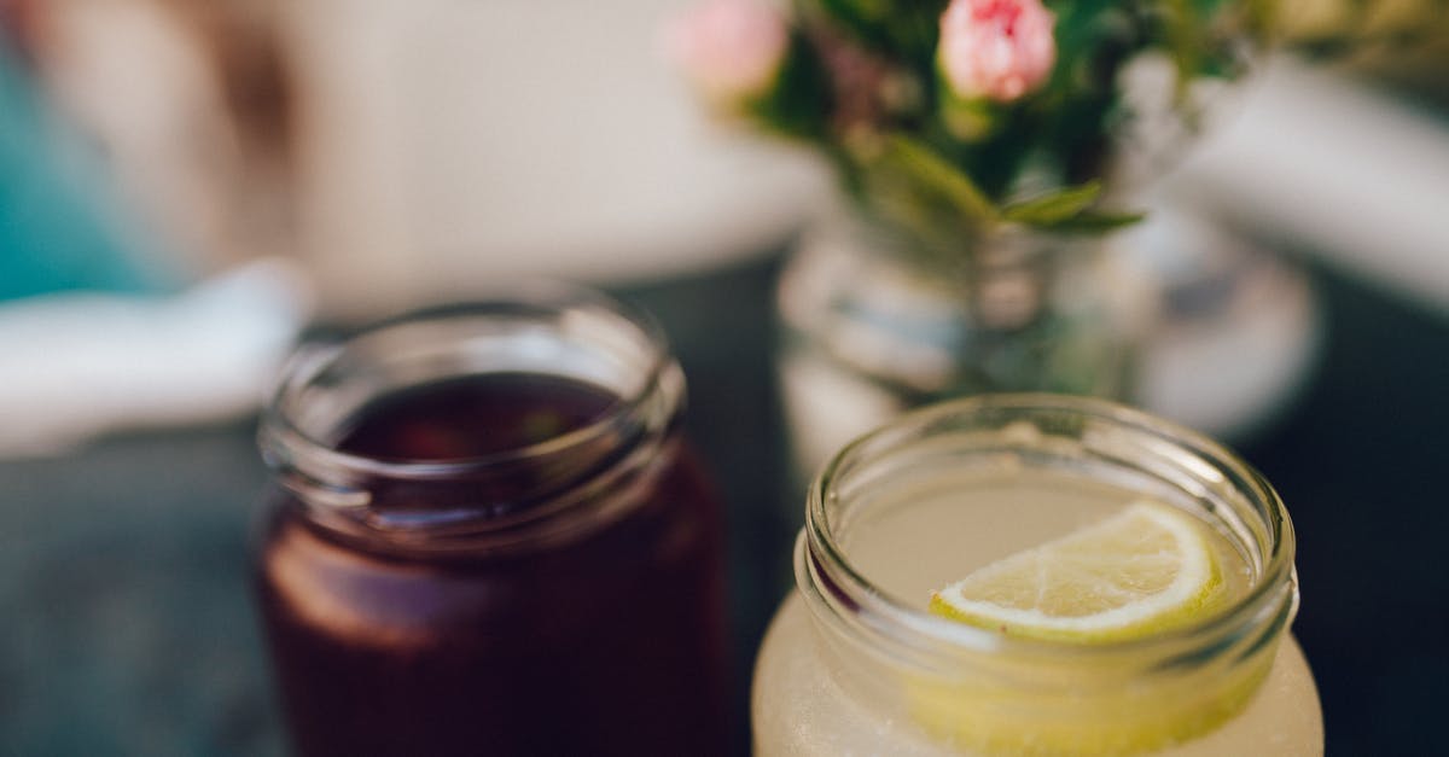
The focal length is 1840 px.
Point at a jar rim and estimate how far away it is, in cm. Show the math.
Position in the image: (973, 641)
Edge pixels: (799, 546), (1291, 549)
Size in pixels = sqrt((1291 - 799)^2 + (549 - 546)^2) = 492 px
Physical size ≈ 6.8 cm
Depth = focal length * physical size / size in pixels = 1840 * 6.8 / 492 = 25.4 cm
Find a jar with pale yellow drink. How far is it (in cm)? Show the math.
Position in the image: (1039, 595)
Edge pixels: (783, 607), (1296, 590)
Size in pixels = sqrt((1296 - 783)^2 + (607 - 590)^2) = 513 px
Physical size ≈ 7.4 cm
Depth = focal length * physical size / size in pixels = 1840 * 7.4 / 513 = 26.5 cm
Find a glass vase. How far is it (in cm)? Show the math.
Position in the image: (942, 325)
Edge pixels: (777, 345), (1147, 296)
Size in pixels = sqrt((1147 - 777)^2 + (345 - 296)^2) = 373 px
Physical size ≈ 7.9 cm
Depth = focal length * physical size / size in pixels = 1840 * 7.9 / 373 = 39.0 cm
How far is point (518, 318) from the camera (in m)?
0.378
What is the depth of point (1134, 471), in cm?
30.0
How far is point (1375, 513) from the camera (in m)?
0.453
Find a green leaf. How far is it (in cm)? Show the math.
Position in the image: (941, 178)
Edge pixels: (885, 137), (995, 219)
Size in pixels = sqrt((995 - 885)^2 + (219 - 137)^2) = 137 px
Physical size ≈ 2.3 cm
Depth = focal length * physical size / size in pixels = 1840 * 2.3 / 137 = 30.9 cm
